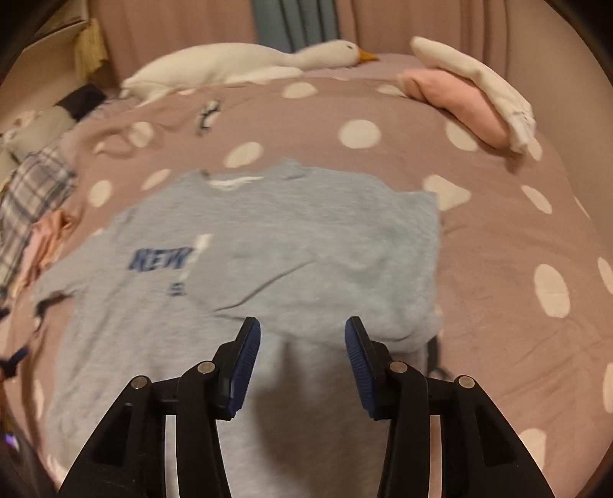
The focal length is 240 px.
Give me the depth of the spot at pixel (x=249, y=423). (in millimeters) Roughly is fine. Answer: The camera is 126 mm from the spot at pixel (x=249, y=423).
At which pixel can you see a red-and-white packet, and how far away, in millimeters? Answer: I can't find the red-and-white packet in this picture.
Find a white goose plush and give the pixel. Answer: (x=245, y=65)
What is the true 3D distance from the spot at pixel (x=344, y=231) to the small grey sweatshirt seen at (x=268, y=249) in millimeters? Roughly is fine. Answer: roughly 71 mm
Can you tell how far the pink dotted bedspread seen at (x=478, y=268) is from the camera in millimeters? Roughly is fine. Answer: Approximately 178 mm.
